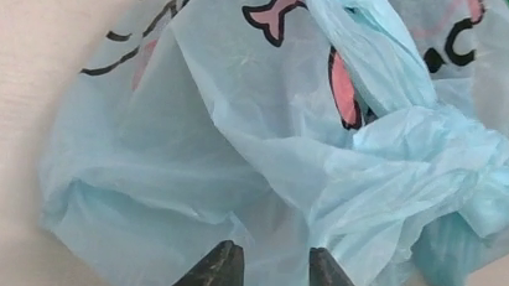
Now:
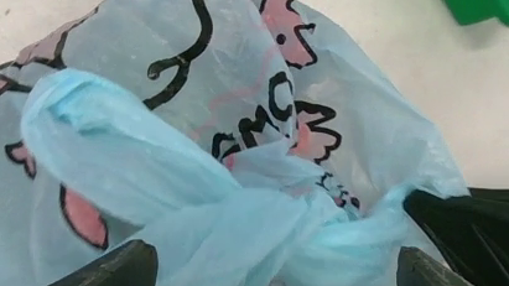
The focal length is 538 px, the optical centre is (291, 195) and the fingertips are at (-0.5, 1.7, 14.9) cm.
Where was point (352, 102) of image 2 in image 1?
[496, 68]
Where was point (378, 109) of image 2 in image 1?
out of view
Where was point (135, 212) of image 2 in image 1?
[387, 97]
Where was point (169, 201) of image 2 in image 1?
[408, 97]
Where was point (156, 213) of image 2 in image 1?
[401, 104]
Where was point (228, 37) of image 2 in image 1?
out of view
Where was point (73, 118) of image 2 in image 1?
out of view
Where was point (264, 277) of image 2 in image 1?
[467, 190]
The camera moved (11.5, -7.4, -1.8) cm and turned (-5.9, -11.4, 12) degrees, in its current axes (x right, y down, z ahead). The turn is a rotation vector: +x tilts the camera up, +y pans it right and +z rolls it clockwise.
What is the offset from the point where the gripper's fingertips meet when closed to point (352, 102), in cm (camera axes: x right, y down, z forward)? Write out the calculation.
In image 1: (496, 68)
Lens distortion: small
Corrected for the turn = (496, 68) rotated by (5.9, 11.4, -12) degrees = (597, -66)
Disparity in x = 597 - 352 = 245 px
Pixels from centre = 597 - 291 = 306 px
Depth = (focal length * move right - pixels from centre * move ahead) / disparity = (538 * 11.5 - 306 * (-1.8)) / 245 = (6187 - (-550.8)) / 245 = 6737.8 / 245 = 27.5 cm
Right of the camera = (x - centre x) * depth / focal length = (352 - 291) * 27.5 / 538 = 3.1 cm
Down from the camera = (y - centre y) * depth / focal length = (102 - 195) * 27.5 / 538 = -4.8 cm
From the fingertips = (right, down, depth) - fingertips = (3.1, -4.8, 27.5) - (-0.5, 1.7, 14.9) = (3.6, -6.5, 12.6) cm
Would the fingertips close on that exact spot? no
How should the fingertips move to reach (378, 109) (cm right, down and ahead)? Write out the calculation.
In image 1: out of view, so can't triangulate
Depth by eye ≈ 26.9 cm
Right of the camera = (x - centre x) * depth / focal length = (378 - 291) * 26.9 / 538 = 4.3 cm
Down from the camera = (y - centre y) * depth / focal length = (109 - 195) * 26.9 / 538 = -4.3 cm
From the fingertips = (right, down, depth) - fingertips = (4.3, -4.3, 26.9) - (-0.5, 1.7, 14.9) = (4.8, -6.0, 12.0) cm
Would the fingertips close on that exact spot? no
